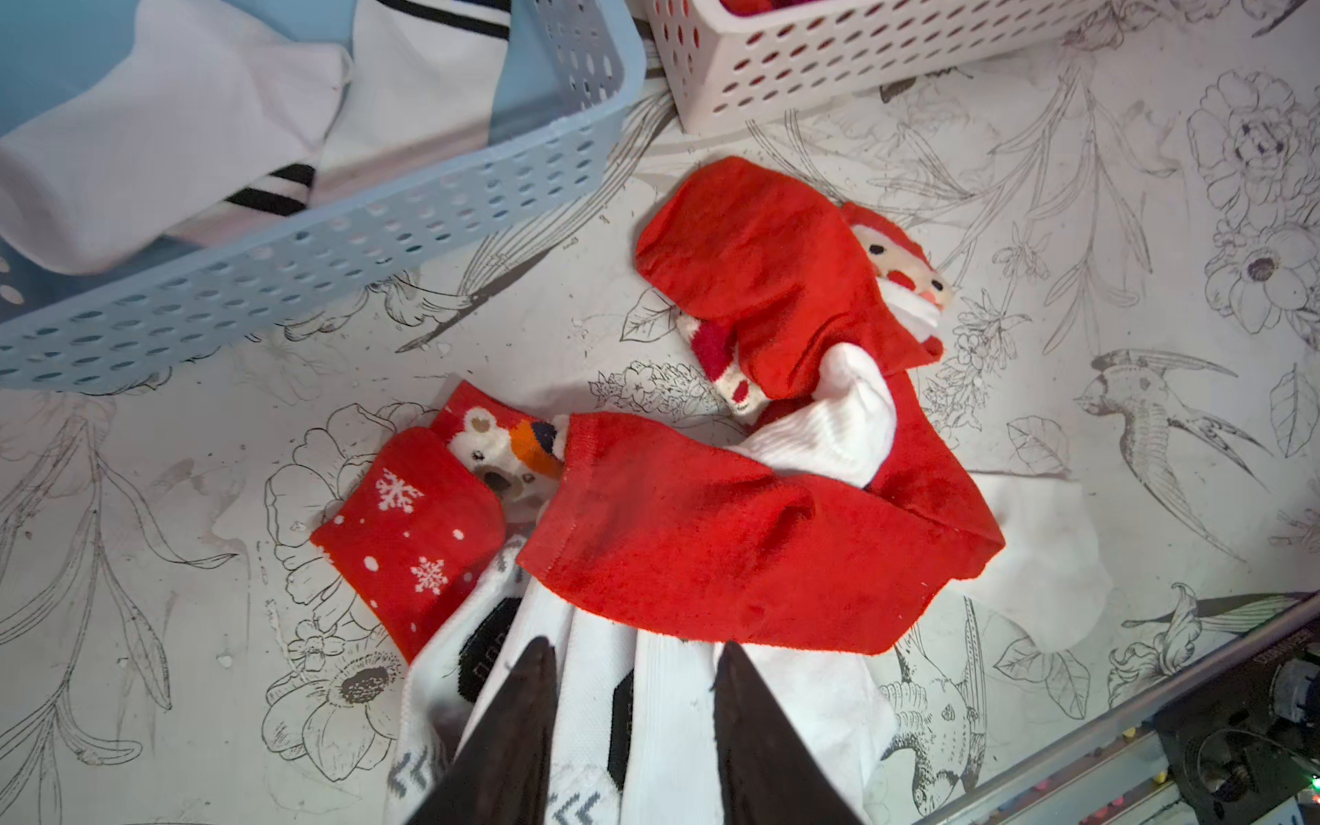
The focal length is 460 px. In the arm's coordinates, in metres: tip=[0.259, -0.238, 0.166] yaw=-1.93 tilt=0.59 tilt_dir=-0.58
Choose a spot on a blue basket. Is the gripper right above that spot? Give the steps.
Blue basket: at (93, 331)
Spot straight below the gripper: (604, 561)
Gap right in the picture ≈ -0.185 m
Gap up in the picture ≈ 0.084 m
Picture right, in the arm's axes = (cos(yaw), sin(yaw)) = (cos(-1.93), sin(-1.93)) = (-0.352, -0.936)
Picture up, in the arm's axes = (-sin(yaw), cos(yaw)) = (0.936, -0.352)
Move = gap right × picture right + gap up × picture up = -0.185 × (-0.352, -0.936) + 0.084 × (0.936, -0.352) = (0.144, 0.144) m
Goal = tip + move = (0.259, -0.238) + (0.144, 0.144) = (0.403, -0.094) m
Distance to move = √(0.144² + 0.144²) = 0.204 m
Lined up (within 0.02 m)? 0.204 ≥ 0.02, so no
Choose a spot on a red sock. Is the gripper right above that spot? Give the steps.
Red sock: at (410, 542)
Spot straight below the gripper: (604, 561)
Gap right in the picture ≈ -0.086 m
Gap up in the picture ≈ 0.004 m
Picture right, in the arm's axes = (cos(yaw), sin(yaw)) = (cos(-1.93), sin(-1.93)) = (-0.352, -0.936)
Picture up, in the arm's axes = (-sin(yaw), cos(yaw)) = (0.936, -0.352)
Move = gap right × picture right + gap up × picture up = -0.086 × (-0.352, -0.936) + 0.004 × (0.936, -0.352) = (0.034, 0.079) m
Goal = tip + move = (0.259, -0.238) + (0.034, 0.079) = (0.293, -0.159) m
Distance to move = √(0.034² + 0.079²) = 0.086 m
Lined up (within 0.02 m)? 0.086 ≥ 0.02, so no
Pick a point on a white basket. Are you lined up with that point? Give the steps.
White basket: at (767, 64)
Spot straight below the gripper: (604, 561)
Gap right in the picture ≈ 0.078 m
Gap up in the picture ≈ 0.214 m
Picture right, in the arm's axes = (cos(yaw), sin(yaw)) = (cos(-1.93), sin(-1.93)) = (-0.352, -0.936)
Picture up, in the arm's axes = (-sin(yaw), cos(yaw)) = (0.936, -0.352)
Move = gap right × picture right + gap up × picture up = 0.078 × (-0.352, -0.936) + 0.214 × (0.936, -0.352) = (0.173, -0.148) m
Goal = tip + move = (0.259, -0.238) + (0.173, -0.148) = (0.432, -0.386) m
Distance to move = √(0.173² + (-0.148)²) = 0.228 m
Lined up (within 0.02 m)? 0.228 ≥ 0.02, so no
